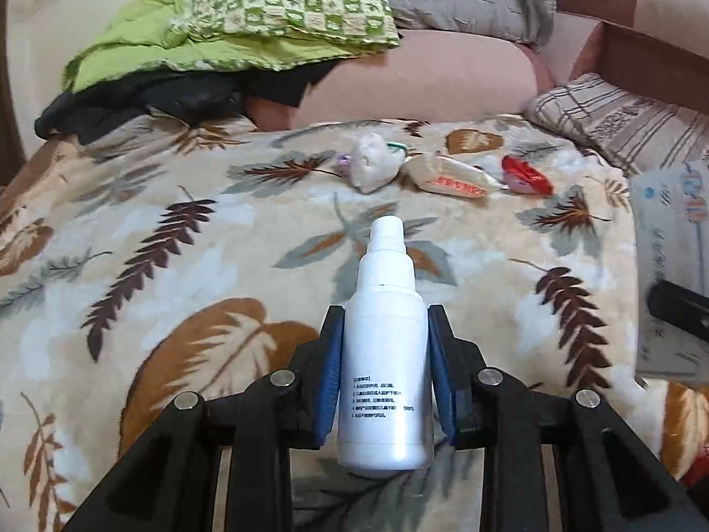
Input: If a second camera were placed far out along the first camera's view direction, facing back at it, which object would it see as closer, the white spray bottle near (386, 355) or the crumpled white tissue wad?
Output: the crumpled white tissue wad
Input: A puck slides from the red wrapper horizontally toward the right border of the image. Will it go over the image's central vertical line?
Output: no
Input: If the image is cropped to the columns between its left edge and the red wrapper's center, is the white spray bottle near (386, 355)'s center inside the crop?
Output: yes
